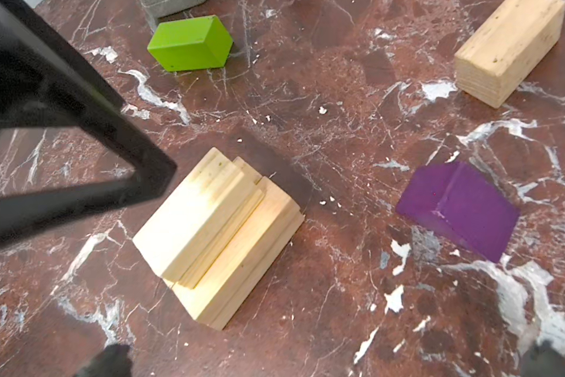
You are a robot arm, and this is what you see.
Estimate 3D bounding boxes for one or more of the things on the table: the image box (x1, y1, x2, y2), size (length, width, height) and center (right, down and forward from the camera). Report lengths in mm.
1. purple block: [396, 161, 520, 262], [53, 33, 30], [87, 8, 194] mm

